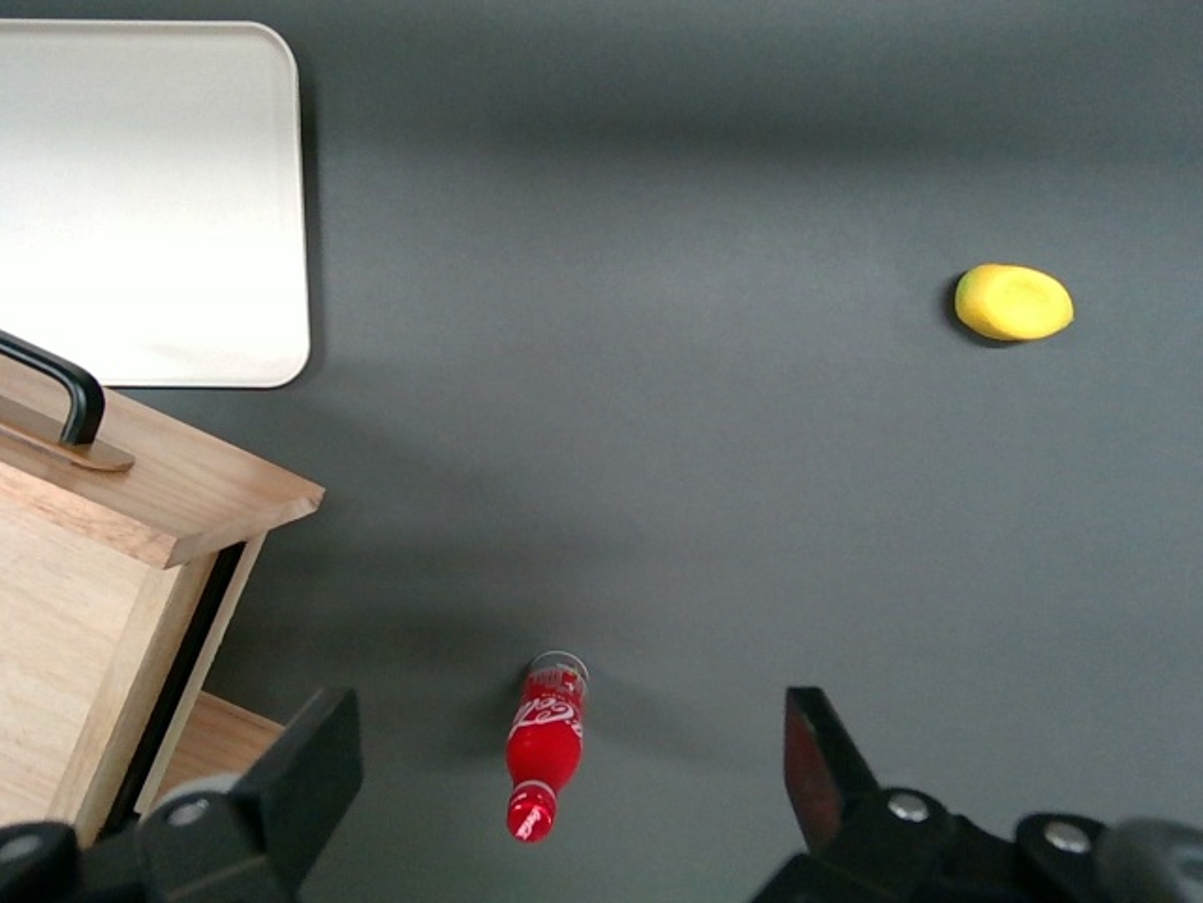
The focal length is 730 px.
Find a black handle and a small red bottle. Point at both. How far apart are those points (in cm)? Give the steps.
Black handle: pixel (81, 427), depth ≈ 31.5 cm
Small red bottle: pixel (546, 742), depth ≈ 48.3 cm
Offset in the image plane ≈ 27.9 cm
Depth offset = 48.3 − 31.5 = 16.8 cm
Total distance = √(offset in the image plane² + depth offset²) = √(27.9² + 16.8²) = 32.6 cm
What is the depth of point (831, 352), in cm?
57.2
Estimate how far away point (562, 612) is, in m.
0.602
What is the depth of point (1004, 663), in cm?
60.6
